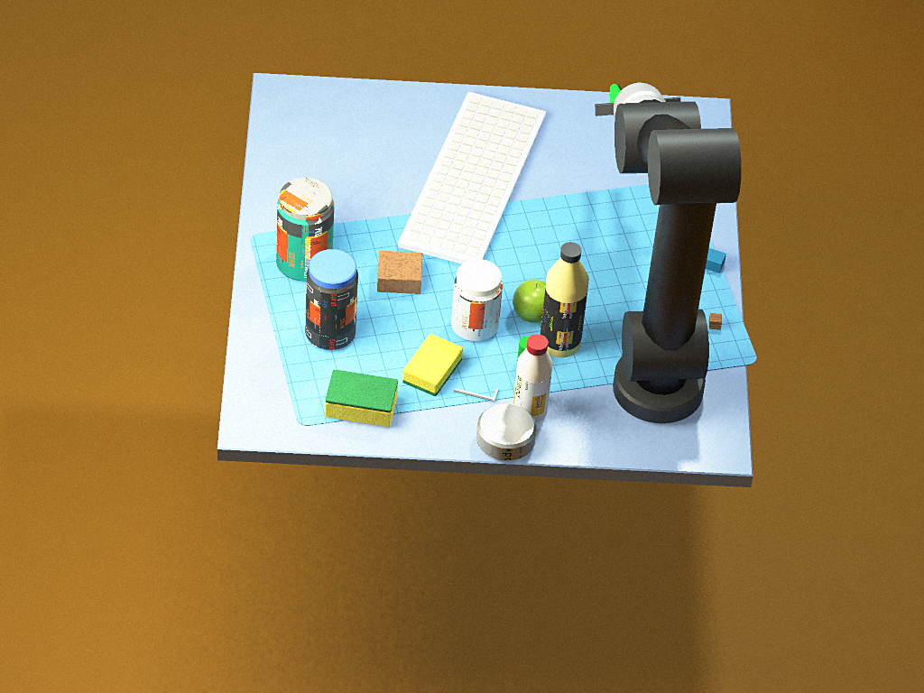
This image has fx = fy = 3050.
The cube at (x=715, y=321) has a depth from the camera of 4.5 metres.
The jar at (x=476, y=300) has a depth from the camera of 4.4 metres.
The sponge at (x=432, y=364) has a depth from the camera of 4.4 metres.
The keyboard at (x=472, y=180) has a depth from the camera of 4.7 metres.
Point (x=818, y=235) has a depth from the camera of 5.8 metres.
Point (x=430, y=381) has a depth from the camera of 4.4 metres.
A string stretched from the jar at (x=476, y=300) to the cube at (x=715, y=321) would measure 0.4 metres.
